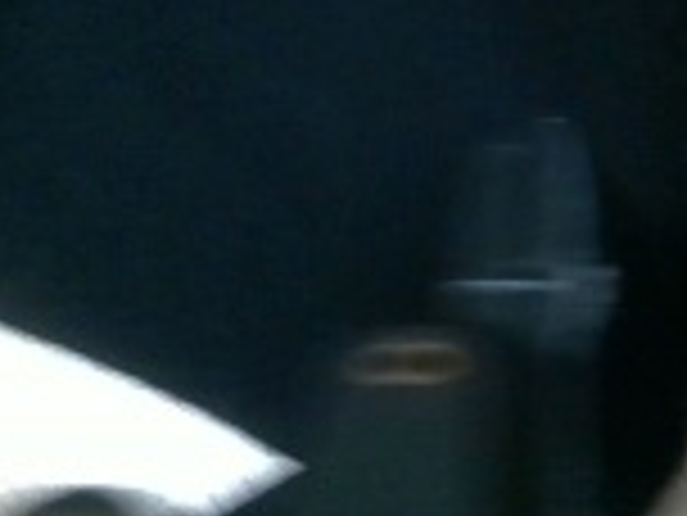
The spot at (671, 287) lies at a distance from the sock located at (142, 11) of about 7.6 centimetres.
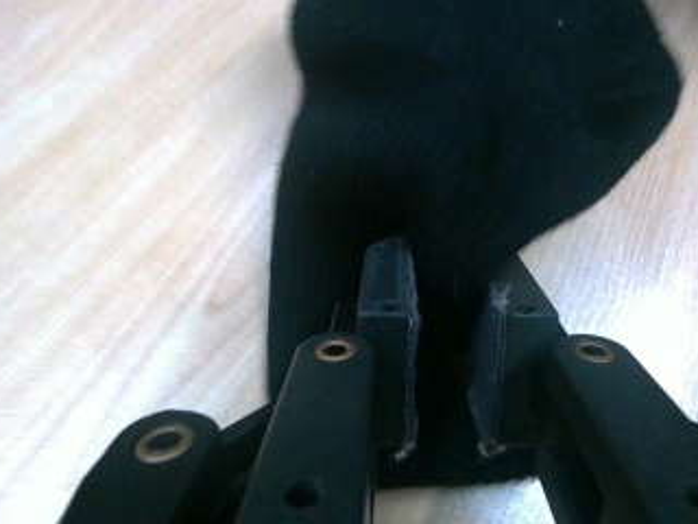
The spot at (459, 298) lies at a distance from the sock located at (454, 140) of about 3.6 centimetres.
